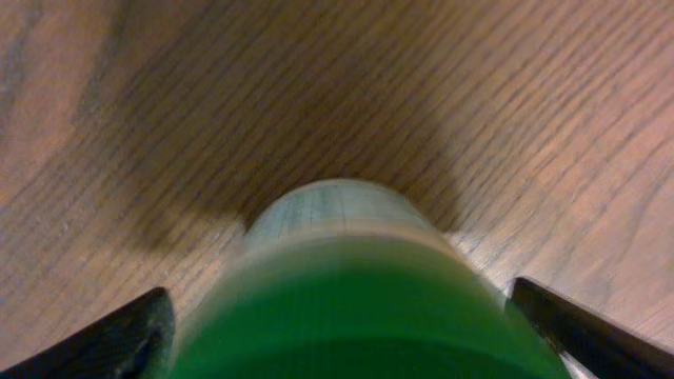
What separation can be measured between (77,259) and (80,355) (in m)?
0.07

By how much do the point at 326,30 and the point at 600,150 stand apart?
0.323 ft

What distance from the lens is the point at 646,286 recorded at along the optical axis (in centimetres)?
12.2

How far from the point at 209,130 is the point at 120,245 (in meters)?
0.05

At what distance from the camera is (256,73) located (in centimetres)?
10.7

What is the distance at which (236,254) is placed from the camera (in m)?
0.11

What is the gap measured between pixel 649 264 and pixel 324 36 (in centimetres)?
13.8

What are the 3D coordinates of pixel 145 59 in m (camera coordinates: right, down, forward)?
(-0.058, -0.040, 0.105)

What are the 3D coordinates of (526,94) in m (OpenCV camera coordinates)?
(0.062, -0.030, 0.109)

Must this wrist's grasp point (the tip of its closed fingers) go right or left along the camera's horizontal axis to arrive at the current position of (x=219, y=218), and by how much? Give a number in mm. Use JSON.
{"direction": "left", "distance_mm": 38}

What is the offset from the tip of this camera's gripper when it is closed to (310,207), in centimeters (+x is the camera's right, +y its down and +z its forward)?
(-0.7, -2.9, 0.7)

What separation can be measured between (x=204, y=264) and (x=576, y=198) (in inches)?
5.11

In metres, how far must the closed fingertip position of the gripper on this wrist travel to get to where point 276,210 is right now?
0.04

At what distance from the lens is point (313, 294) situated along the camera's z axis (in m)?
0.06

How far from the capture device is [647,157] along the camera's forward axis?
4.47 inches

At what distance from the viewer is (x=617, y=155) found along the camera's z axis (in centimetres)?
11.3

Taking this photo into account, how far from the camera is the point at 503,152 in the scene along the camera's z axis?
113 millimetres

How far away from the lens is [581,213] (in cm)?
11.7

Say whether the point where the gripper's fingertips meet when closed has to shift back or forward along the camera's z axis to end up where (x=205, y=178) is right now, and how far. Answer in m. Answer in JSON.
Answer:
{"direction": "forward", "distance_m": 0.018}

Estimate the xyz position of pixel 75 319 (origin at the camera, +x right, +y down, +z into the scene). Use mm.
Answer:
(-92, 47, 121)

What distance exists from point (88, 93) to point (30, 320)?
8.4cm

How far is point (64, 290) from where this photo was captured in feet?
0.39
